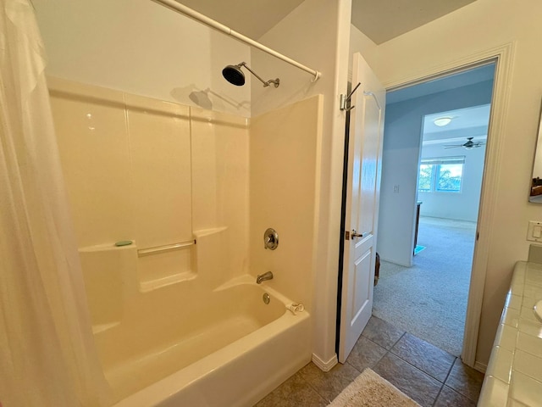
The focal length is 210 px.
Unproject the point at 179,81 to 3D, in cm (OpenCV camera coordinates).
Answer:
(-69, -91, 155)

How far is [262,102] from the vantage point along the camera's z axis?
1808mm

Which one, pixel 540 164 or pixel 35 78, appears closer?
pixel 35 78

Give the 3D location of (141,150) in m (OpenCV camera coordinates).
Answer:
(-0.89, -0.36, 1.41)

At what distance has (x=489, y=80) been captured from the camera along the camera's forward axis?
236cm

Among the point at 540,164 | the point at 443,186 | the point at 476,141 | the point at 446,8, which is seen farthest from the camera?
the point at 443,186

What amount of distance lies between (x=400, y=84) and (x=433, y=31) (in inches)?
14.1

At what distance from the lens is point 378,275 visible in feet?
8.68

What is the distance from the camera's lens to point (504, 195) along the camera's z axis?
127 centimetres

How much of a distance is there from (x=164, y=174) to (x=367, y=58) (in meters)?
1.93

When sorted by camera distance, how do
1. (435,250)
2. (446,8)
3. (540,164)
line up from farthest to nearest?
1. (435,250)
2. (446,8)
3. (540,164)

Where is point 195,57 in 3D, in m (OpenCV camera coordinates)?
(-0.59, -1.13, 1.60)

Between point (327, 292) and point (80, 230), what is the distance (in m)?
1.60

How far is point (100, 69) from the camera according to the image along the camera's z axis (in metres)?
1.27

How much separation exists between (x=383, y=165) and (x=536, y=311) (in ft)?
9.13

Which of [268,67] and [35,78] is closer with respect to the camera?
[35,78]

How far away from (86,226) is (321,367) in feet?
5.90

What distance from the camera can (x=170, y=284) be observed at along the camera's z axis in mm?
1541

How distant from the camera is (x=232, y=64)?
5.91ft

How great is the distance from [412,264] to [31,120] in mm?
3897

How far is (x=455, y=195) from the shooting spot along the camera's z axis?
6.38 meters

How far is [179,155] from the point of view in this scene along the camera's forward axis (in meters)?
1.56

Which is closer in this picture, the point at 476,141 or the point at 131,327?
the point at 131,327
